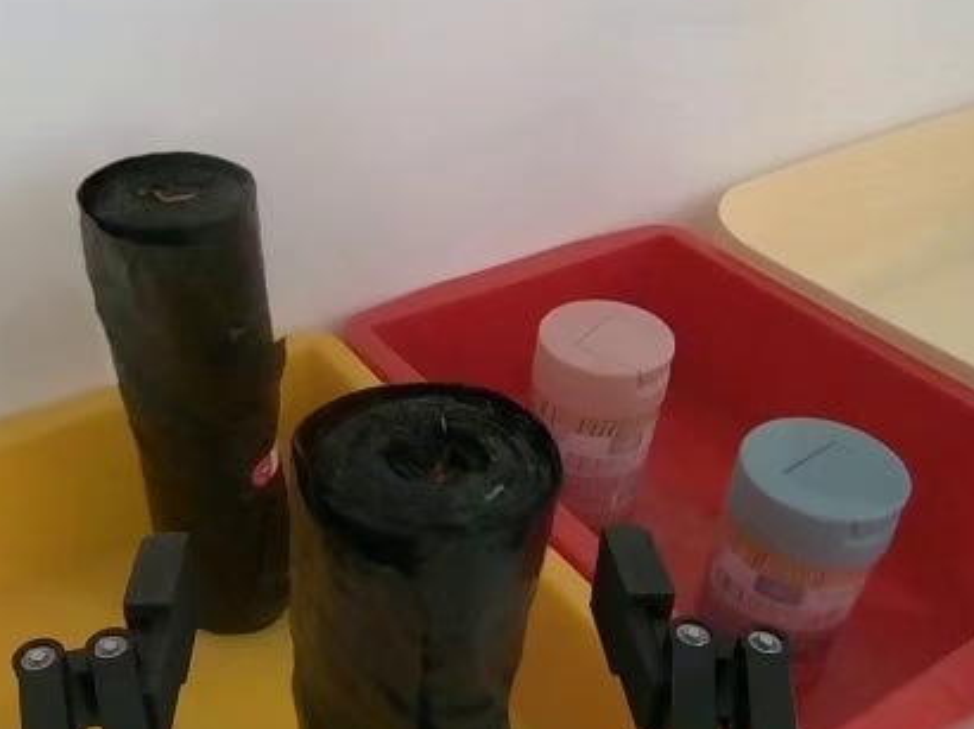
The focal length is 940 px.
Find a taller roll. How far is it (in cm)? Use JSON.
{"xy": [167, 217], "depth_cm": 23.4}
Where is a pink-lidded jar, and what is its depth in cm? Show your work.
Pixel: (604, 352)
Opposite edges: (533, 401), (655, 424)
Apparent size = sqrt((655 - 533)^2 + (424 - 401)^2) = 124 px
Real size: about 4.4 cm
Distance = focal length * real size / apparent size = 940 * 4.4 / 124 = 33.4 cm
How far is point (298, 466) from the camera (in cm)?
16.3
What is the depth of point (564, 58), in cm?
36.5
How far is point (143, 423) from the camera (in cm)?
27.4
